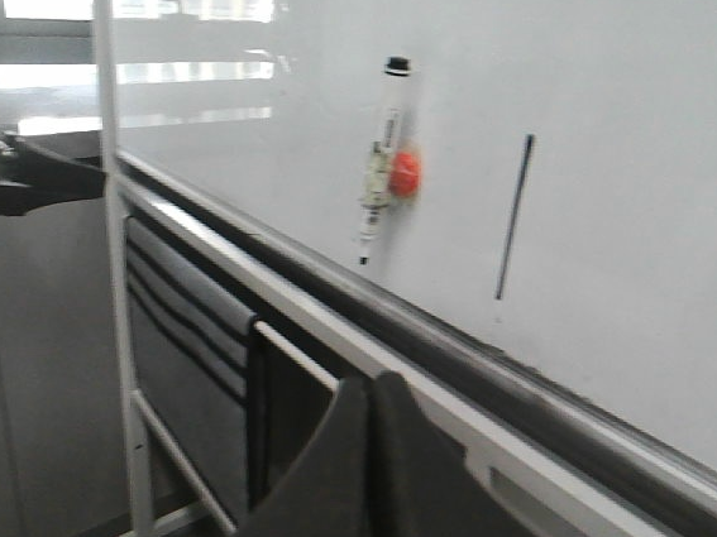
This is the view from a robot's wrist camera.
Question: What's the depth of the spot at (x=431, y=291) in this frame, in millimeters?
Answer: Its depth is about 398 mm.

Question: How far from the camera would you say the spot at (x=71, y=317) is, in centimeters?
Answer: Approximately 102.2 cm.

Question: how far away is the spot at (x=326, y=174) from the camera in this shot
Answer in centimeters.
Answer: That's 47.6 cm.

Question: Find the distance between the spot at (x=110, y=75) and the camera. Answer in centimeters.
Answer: Roughly 86.6 cm from the viewpoint.

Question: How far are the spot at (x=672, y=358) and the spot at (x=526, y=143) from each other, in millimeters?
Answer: roughly 123 mm

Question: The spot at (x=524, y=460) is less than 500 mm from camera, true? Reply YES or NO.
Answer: YES

